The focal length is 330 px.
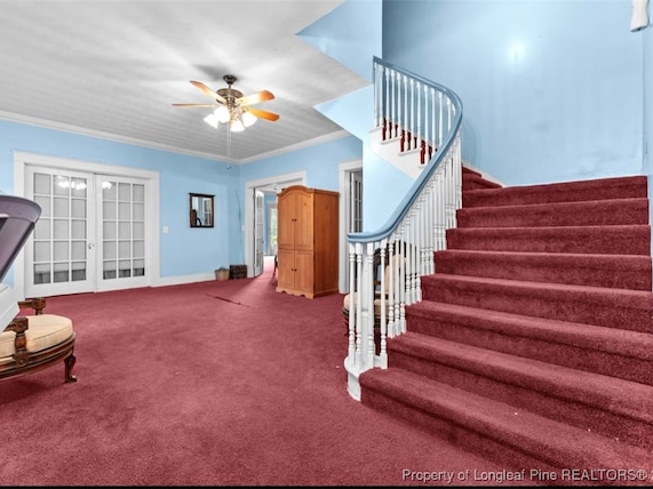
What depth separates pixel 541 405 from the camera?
1.59 m

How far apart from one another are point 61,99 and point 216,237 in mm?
3507

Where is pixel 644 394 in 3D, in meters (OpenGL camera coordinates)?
(1.34, -0.63, -1.43)

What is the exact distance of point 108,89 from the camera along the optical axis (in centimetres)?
388

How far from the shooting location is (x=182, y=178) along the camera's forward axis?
21.2 feet

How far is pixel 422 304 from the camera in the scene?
2345 millimetres

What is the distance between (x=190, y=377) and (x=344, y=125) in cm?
341

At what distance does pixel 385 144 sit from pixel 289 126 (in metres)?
2.00

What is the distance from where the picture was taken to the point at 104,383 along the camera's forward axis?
2.20 metres

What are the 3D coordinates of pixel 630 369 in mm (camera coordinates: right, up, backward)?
(1403, -579, -1566)

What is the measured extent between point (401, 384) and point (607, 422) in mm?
888

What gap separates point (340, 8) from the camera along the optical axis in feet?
10.9

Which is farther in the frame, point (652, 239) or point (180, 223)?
point (180, 223)

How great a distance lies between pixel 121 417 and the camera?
181 cm

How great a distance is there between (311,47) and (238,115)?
116 centimetres

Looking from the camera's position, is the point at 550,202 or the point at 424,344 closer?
the point at 424,344

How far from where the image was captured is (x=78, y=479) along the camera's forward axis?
1.35 m

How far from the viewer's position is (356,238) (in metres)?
2.10

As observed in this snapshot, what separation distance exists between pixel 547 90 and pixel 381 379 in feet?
12.6

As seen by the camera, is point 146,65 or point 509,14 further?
point 509,14

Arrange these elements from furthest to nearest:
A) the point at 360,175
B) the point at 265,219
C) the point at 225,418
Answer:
the point at 265,219 > the point at 360,175 > the point at 225,418

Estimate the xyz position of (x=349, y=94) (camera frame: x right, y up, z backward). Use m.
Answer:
(0.28, 1.90, -4.18)

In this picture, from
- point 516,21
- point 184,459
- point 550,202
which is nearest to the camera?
point 184,459
